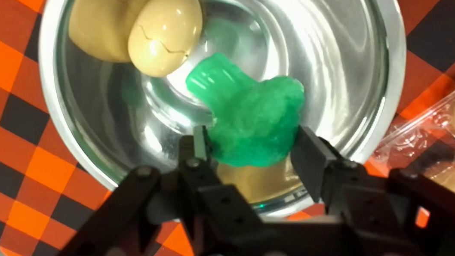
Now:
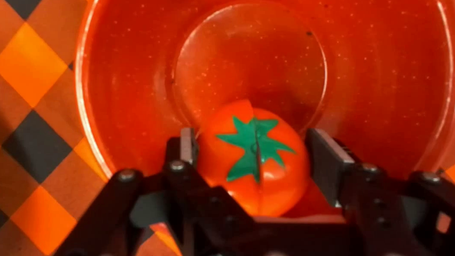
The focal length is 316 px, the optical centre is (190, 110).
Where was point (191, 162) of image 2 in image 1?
on the gripper
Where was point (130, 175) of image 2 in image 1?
on the gripper
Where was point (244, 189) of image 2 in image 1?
out of view
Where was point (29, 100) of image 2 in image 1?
out of view
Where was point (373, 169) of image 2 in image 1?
on the gripper
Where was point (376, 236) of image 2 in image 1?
on the gripper
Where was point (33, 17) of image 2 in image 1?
out of view
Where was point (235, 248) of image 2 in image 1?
on the gripper
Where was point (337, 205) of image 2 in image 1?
on the gripper
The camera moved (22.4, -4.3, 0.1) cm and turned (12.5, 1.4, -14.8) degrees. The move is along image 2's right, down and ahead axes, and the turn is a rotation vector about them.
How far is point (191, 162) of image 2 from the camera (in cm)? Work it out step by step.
In image 1: it moves with the camera, so can't triangulate
Depth ~ 13.1 cm
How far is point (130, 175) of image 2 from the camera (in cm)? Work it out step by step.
In image 1: it moves with the camera, so can't triangulate
Depth ~ 11.4 cm
